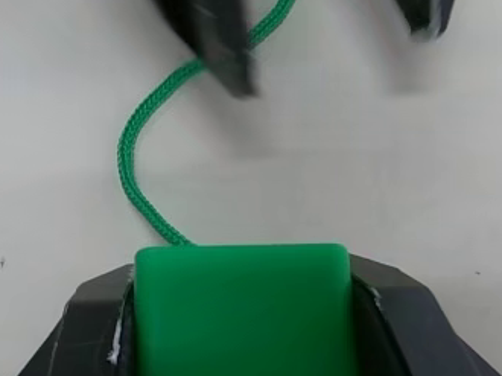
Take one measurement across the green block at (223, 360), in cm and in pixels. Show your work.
Actual size ≈ 2.8 cm
Opposite edges: (138, 362), (354, 358)
Apparent size = √((354 - 138)² + (362 - 358)²) = 216 px
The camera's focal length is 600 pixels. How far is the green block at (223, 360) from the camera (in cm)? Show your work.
Distance = focal length × actual size / apparent size = 600 × 2.8 / 216 = 7.8 cm
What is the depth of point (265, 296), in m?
0.079
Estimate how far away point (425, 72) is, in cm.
11.1
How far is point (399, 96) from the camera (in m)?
0.110
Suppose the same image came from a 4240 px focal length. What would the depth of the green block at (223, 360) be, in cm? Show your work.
Distance = focal length × actual size / apparent size = 4240 × 2.8 / 216 = 55.0 cm
